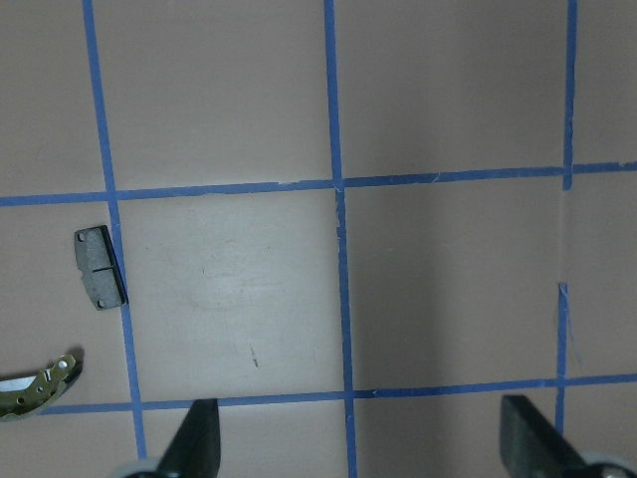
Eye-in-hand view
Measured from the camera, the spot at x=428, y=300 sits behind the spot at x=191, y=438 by 39 centimetres.
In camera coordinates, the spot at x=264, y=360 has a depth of 52 centimetres.
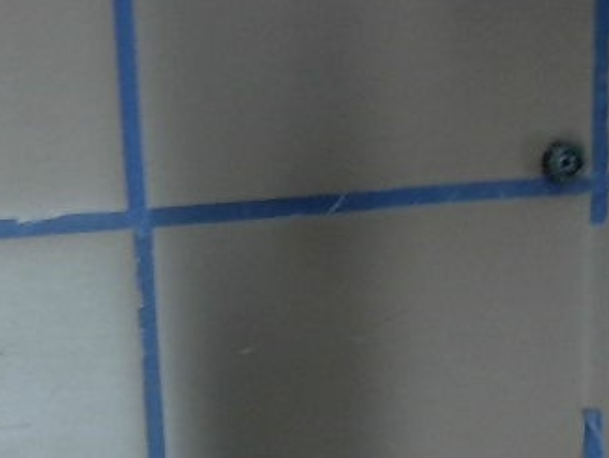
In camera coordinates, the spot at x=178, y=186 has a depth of 45 centimetres.
